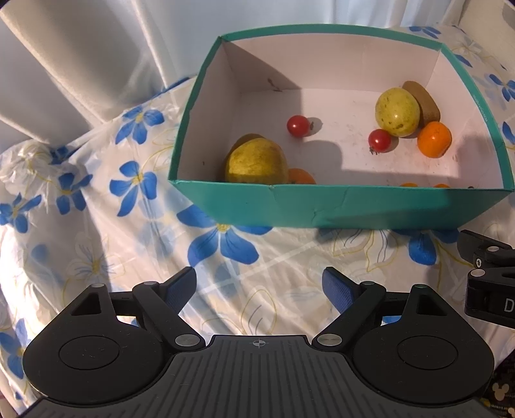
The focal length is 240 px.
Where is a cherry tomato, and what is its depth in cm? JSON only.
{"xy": [297, 125], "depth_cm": 26.4}
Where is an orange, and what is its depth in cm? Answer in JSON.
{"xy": [435, 138], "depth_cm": 20.7}
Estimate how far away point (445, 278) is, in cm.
19.4
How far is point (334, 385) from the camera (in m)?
0.043
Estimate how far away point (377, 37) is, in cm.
19.9
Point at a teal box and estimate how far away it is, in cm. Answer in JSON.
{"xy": [328, 74], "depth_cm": 27.4}
